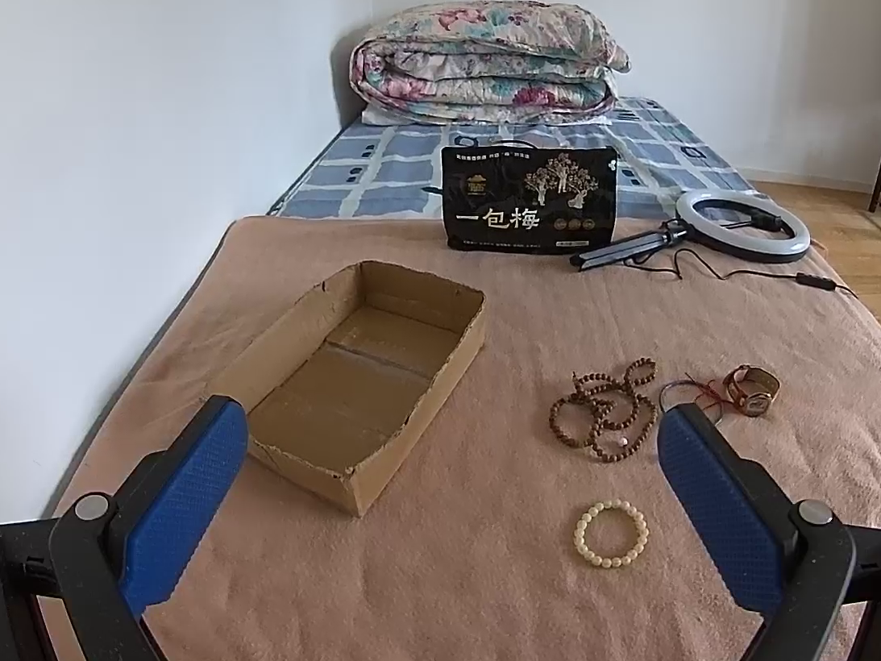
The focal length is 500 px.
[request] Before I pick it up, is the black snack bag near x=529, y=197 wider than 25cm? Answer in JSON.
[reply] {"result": false}
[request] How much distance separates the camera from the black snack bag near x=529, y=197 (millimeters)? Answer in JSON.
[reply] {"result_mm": 662}
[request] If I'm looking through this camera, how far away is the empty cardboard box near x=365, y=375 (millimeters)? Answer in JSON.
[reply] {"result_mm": 489}
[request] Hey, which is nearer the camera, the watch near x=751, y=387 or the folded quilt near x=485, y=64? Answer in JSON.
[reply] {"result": "watch"}
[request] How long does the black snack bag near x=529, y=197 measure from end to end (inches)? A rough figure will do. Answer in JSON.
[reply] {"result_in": 10}
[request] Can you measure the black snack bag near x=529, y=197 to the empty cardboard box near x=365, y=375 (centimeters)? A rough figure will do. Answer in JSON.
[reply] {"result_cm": 33}
